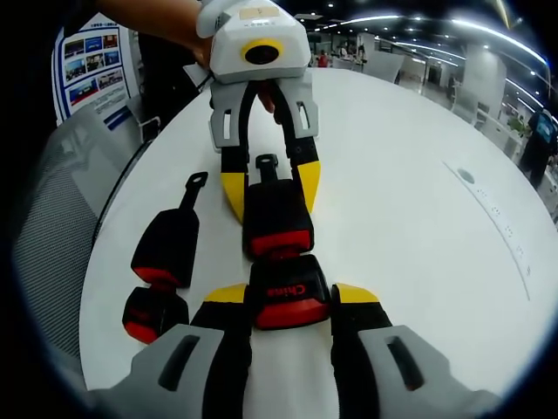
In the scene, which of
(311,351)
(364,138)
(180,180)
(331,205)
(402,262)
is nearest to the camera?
(311,351)

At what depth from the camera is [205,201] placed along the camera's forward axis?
7.78 inches

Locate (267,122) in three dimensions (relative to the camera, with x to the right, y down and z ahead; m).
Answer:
(-0.034, -0.166, 0.343)

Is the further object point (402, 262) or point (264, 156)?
point (264, 156)

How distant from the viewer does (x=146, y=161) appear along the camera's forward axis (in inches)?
11.67

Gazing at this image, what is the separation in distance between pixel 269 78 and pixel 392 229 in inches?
6.94

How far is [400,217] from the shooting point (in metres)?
0.162

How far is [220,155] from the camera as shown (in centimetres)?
26.5

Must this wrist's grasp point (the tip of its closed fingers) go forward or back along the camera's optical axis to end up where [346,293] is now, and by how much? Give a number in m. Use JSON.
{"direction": "back", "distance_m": 0.037}

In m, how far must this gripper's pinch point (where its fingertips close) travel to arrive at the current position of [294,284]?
0.025

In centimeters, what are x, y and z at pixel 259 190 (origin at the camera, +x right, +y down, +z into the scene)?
(-2.2, -1.3, 16.1)

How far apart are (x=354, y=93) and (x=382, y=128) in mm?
318

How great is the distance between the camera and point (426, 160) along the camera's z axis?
0.233m

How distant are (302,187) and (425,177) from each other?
189 mm

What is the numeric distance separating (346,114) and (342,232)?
0.317m

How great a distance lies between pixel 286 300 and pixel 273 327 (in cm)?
2.1

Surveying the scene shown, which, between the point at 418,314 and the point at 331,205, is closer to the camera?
the point at 418,314

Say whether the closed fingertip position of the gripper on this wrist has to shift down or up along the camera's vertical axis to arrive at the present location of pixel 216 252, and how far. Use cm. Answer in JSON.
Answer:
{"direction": "up", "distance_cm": 2.0}

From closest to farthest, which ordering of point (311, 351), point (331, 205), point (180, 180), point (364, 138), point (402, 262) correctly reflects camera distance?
point (311, 351), point (402, 262), point (331, 205), point (180, 180), point (364, 138)

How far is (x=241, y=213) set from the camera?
16.4cm

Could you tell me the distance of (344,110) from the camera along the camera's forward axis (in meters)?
0.381

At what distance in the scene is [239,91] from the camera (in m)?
0.131

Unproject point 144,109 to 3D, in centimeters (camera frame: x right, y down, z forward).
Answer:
(-148.9, -102.1, 132.9)

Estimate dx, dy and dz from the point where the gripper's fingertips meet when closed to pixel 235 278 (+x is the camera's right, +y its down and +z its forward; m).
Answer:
(-0.042, -0.004, 0.009)

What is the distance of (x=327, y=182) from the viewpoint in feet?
0.671

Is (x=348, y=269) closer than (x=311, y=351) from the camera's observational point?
No

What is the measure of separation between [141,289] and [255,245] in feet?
0.329
